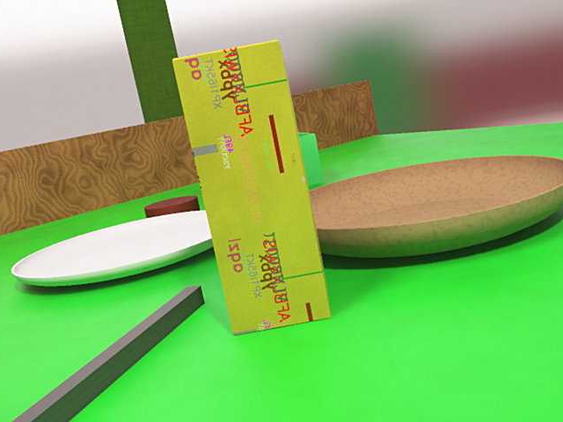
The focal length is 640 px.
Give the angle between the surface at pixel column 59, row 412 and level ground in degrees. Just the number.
90
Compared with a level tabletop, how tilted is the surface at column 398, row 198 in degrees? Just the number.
24
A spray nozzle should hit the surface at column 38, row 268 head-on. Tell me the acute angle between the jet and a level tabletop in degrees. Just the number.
70
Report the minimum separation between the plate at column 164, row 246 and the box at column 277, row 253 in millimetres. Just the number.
116
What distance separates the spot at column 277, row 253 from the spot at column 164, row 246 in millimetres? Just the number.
283
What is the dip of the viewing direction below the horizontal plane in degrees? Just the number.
11
